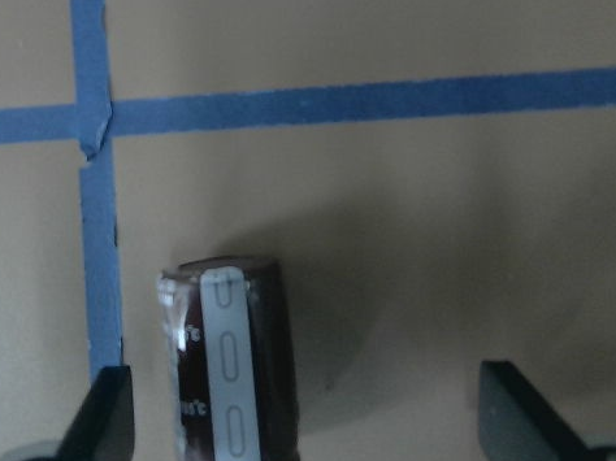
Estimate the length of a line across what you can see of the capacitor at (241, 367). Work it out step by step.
True size ≈ 2.9 cm
Opposite edges: (170, 375), (293, 362)
Size in pixels = √((293 − 170)² + (375 − 362)²) = 124 px
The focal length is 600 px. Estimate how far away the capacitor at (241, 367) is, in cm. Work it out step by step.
Distance = focal length × true size / size in pixels = 600 × 2.9 / 124 = 14.0 cm
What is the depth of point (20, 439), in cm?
16.8
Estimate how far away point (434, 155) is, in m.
0.155
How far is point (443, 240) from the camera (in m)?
0.155
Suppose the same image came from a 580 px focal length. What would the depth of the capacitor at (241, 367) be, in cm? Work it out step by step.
Distance = focal length × true size / size in pixels = 580 × 2.9 / 124 = 13.6 cm
